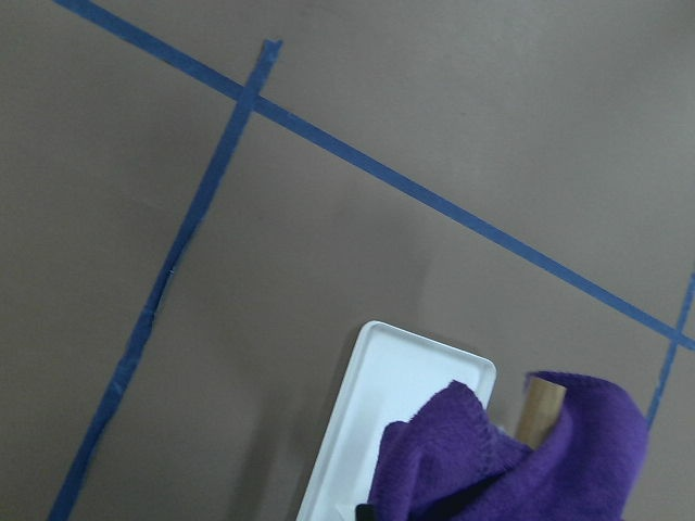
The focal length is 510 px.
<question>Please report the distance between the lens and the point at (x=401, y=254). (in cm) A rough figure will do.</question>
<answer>Maybe 34 centimetres.</answer>
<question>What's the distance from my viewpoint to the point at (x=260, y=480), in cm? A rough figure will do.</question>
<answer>About 31 centimetres.</answer>
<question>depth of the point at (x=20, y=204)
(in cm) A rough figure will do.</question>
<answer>I'd say 26 centimetres.</answer>
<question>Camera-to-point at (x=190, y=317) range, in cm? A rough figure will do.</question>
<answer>Maybe 29 centimetres.</answer>
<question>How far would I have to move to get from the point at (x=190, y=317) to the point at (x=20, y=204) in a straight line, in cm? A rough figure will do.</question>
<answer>That's roughly 10 centimetres.</answer>
